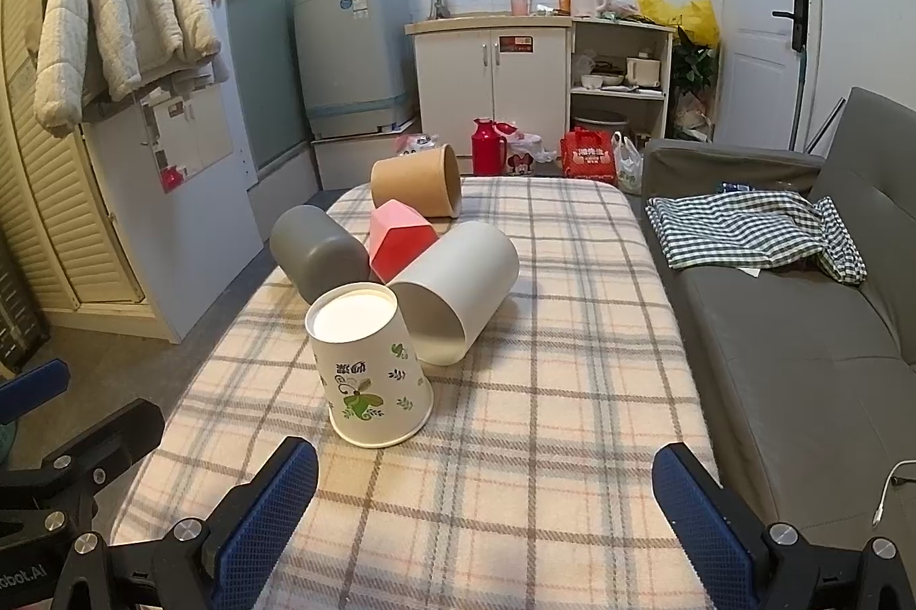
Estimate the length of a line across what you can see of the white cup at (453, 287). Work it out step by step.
Physical size ≈ 6.7 cm
Edge pixels: (423, 253), (486, 324)
Size in the image = √((486 - 423)² + (324 - 253)²) = 95 px
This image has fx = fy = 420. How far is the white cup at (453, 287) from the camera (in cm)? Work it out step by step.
Depth = focal length · physical size / size in the image = 420 · 6.7 / 95 = 29.6 cm
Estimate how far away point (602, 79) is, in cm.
175.6
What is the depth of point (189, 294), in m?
1.16
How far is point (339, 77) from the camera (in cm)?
163.6
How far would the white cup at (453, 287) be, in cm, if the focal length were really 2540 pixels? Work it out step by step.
Depth = focal length · physical size / size in the image = 2540 · 6.7 / 95 = 179.1 cm
